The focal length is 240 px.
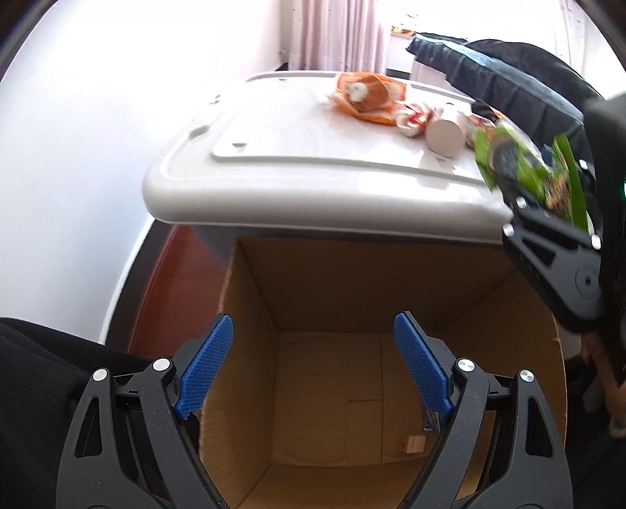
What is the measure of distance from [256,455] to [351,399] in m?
0.21

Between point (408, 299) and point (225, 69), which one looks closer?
point (408, 299)

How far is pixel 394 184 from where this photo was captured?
192mm

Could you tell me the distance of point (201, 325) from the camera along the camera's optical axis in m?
0.47

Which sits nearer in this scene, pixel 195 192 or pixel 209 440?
pixel 209 440

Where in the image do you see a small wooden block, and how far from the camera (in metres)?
[412,444], 0.299 metres

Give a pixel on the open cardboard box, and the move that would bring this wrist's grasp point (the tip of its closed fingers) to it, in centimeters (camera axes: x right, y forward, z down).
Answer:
(250, 313), offset (-7.4, 13.6, 3.3)

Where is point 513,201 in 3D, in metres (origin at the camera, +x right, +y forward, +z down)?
(0.139, 0.124, -0.037)

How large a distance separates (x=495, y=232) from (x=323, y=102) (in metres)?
0.29

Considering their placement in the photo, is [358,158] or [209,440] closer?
[209,440]

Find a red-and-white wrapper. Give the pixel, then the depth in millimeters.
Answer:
(412, 117), 244 millimeters

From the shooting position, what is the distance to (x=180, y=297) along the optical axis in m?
0.51

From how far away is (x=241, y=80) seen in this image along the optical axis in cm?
39.0

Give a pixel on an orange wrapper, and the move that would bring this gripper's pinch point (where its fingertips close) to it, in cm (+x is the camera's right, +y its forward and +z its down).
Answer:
(367, 93), offset (6.7, 11.9, -23.7)

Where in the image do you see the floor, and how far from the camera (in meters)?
[168,297], 0.503 meters

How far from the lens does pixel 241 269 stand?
23.0 centimetres

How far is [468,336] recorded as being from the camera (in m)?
0.34

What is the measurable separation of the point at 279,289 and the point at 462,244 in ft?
0.73

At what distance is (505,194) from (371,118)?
20.8 centimetres

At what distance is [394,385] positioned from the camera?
1.300ft

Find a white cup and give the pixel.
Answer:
(446, 132)

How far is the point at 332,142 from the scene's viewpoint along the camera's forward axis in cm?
23.4

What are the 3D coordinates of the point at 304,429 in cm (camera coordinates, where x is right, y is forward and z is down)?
(-1.8, 35.0, 31.5)
